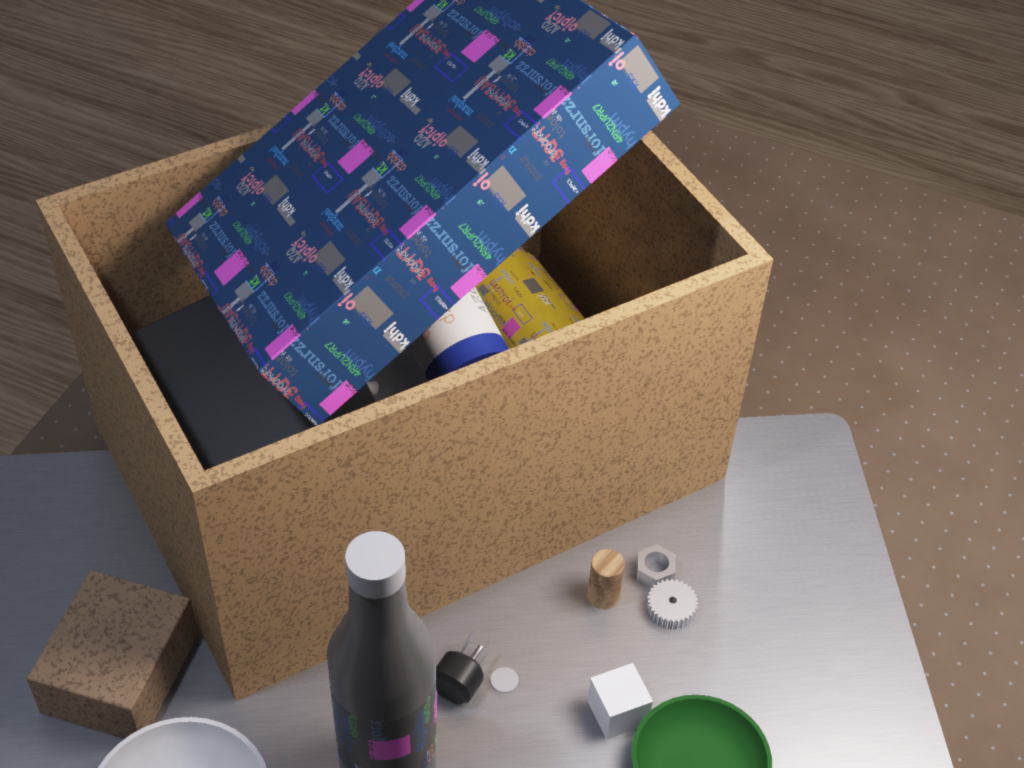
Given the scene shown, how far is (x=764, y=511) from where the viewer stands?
1.099 metres

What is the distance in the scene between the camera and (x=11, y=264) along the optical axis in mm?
2207

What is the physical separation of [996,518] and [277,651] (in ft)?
1.692

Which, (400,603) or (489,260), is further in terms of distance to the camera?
(489,260)

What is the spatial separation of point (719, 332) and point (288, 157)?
29.1cm

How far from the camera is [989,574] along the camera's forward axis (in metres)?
1.072

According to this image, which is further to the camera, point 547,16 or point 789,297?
point 789,297

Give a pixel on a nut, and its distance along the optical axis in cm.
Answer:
[658, 558], 106.2 cm

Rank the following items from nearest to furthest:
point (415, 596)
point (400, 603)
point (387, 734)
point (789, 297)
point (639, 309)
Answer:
point (400, 603), point (387, 734), point (639, 309), point (415, 596), point (789, 297)

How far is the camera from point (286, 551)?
2.957 feet

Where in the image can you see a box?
(113, 655)

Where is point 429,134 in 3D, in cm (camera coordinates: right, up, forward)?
(-4.7, 14.3, 88.7)

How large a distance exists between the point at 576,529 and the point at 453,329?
17.9 centimetres

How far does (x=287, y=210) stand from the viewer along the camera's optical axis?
3.018 feet

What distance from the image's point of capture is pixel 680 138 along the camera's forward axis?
4.496 feet

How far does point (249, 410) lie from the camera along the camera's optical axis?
0.949 meters

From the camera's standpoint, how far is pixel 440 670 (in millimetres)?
976

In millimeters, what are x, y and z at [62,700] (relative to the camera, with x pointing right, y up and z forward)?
(-277, -195, 952)

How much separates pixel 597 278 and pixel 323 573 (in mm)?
346
